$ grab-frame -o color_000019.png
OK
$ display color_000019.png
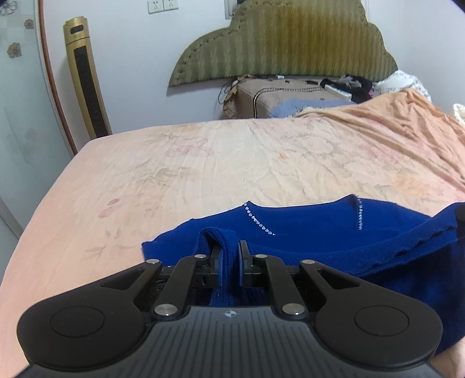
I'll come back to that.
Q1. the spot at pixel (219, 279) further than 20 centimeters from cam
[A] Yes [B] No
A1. [B] No

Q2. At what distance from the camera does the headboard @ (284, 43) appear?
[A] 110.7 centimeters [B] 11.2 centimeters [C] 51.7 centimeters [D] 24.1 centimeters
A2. [A] 110.7 centimeters

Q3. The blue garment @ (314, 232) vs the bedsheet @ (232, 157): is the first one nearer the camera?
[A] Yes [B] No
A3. [A] Yes

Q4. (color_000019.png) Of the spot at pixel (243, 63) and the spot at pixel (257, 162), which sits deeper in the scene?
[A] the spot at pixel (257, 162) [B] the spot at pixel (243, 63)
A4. [B] the spot at pixel (243, 63)

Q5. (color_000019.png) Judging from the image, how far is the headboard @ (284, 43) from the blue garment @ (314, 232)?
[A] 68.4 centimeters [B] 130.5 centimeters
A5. [B] 130.5 centimeters

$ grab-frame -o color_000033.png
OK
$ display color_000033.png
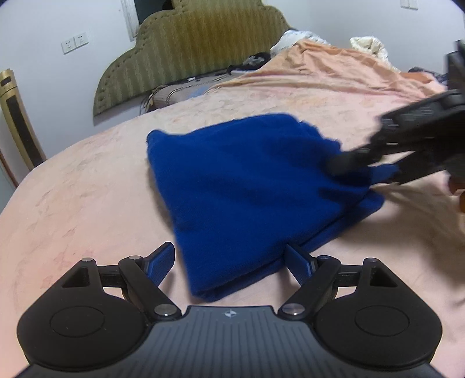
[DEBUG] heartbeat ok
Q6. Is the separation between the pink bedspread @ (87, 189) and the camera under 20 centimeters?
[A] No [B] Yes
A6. [A] No

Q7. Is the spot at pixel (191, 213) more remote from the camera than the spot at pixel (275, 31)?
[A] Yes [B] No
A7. [B] No

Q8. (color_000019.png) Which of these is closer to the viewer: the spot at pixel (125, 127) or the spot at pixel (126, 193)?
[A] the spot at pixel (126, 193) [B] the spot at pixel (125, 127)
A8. [A] the spot at pixel (126, 193)

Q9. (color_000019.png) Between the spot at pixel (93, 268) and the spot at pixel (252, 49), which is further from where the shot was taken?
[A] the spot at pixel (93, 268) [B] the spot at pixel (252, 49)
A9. [B] the spot at pixel (252, 49)

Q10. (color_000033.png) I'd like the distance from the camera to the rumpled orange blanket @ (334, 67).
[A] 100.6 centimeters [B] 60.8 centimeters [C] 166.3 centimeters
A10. [B] 60.8 centimeters

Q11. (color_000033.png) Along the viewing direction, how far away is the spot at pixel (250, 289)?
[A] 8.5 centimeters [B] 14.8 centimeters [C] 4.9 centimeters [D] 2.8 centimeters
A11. [B] 14.8 centimeters

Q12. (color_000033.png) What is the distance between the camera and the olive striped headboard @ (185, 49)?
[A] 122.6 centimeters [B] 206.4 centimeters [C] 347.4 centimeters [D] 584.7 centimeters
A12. [A] 122.6 centimeters

